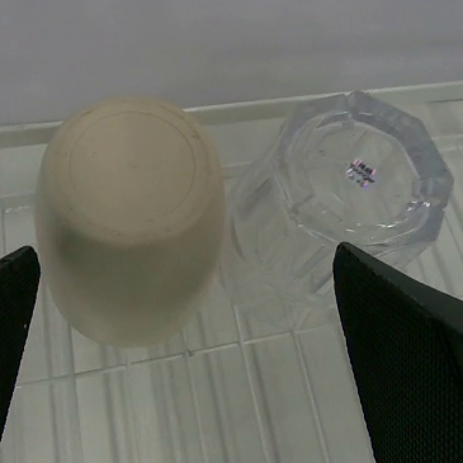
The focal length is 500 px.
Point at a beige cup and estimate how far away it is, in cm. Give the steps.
Position in the image: (131, 192)
Endpoints: (36, 221), (223, 221)
Apparent size = 223 - 36 = 187 px
Physical size: about 5.7 cm
Distance = focal length * physical size / apparent size = 500 * 5.7 / 187 = 15.2 cm
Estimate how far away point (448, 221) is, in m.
0.322
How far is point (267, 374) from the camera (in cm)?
26.9
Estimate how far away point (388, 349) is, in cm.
10.6
